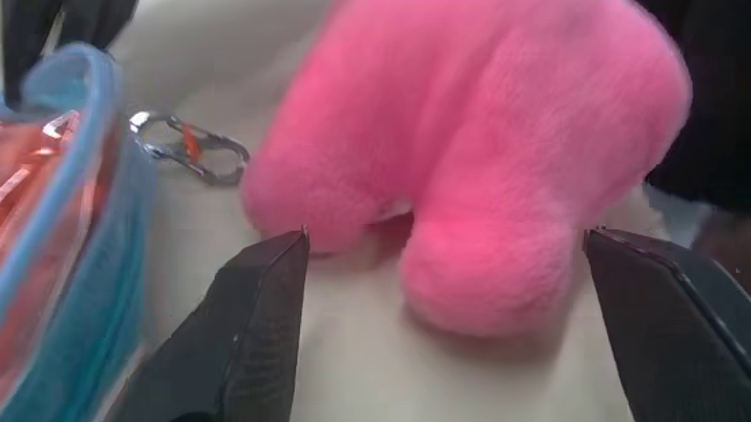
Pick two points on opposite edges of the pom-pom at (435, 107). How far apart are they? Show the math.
Real size: about 7.7 cm
Edge pixels: (317, 43), (613, 203)
Apparent size = sqrt((613 - 317)^2 + (203 - 43)^2) = 336 px
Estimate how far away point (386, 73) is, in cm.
11.4
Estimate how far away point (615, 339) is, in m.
0.088
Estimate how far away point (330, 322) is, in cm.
12.8
